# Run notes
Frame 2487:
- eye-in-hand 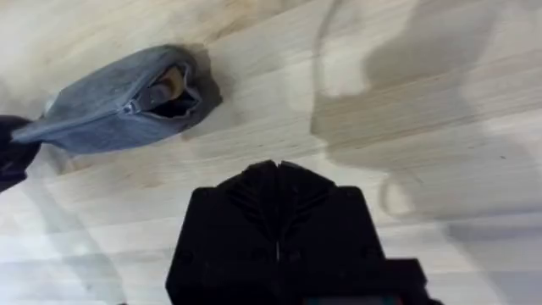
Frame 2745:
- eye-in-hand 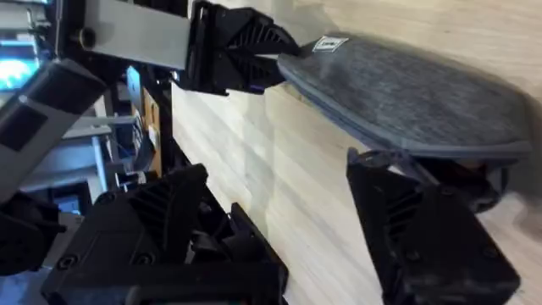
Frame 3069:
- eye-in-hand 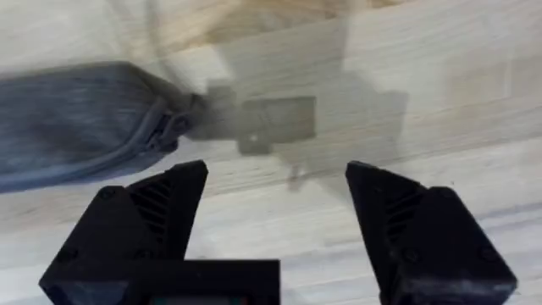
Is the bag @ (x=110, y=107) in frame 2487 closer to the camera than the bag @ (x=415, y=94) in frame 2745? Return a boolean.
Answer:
False
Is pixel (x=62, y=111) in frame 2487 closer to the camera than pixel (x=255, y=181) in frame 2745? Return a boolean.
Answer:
True
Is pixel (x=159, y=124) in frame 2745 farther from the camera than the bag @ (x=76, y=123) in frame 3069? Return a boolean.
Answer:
True
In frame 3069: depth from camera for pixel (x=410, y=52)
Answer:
Roughly 24.4cm
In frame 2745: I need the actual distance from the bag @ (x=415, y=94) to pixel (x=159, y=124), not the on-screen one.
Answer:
Roughly 130.4cm
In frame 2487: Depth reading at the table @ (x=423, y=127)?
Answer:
Roughly 27.1cm
